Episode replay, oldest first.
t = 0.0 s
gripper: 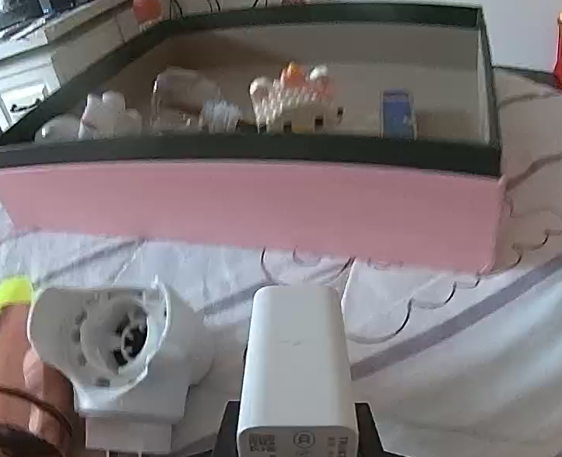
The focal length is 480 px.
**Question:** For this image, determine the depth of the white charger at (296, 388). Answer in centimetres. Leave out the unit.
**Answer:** 8.9

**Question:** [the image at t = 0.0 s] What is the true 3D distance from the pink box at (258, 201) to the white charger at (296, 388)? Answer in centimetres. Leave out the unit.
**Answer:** 12.5

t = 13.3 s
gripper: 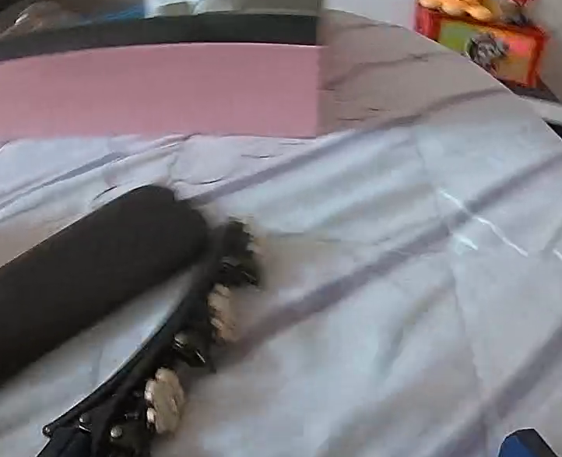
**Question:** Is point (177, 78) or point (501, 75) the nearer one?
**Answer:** point (177, 78)

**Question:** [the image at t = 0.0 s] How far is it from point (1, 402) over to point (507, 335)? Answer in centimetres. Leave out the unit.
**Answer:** 17.7

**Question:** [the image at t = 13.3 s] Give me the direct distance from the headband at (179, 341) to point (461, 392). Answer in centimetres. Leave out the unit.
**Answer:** 7.8

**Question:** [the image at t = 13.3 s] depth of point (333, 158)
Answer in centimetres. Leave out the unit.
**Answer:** 20.7

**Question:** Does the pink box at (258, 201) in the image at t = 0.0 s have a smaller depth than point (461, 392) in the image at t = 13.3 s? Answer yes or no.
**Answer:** no

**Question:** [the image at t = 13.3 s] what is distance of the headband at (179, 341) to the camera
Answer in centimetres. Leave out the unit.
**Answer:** 12.5

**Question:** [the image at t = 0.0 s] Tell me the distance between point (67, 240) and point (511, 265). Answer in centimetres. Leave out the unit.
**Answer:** 23.0

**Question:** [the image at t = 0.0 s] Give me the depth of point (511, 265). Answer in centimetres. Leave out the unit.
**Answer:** 18.6

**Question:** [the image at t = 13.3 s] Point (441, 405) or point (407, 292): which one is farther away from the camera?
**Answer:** point (407, 292)

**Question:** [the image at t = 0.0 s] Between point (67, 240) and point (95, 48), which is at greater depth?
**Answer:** point (95, 48)

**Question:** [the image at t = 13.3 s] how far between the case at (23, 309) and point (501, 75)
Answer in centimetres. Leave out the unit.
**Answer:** 125.5

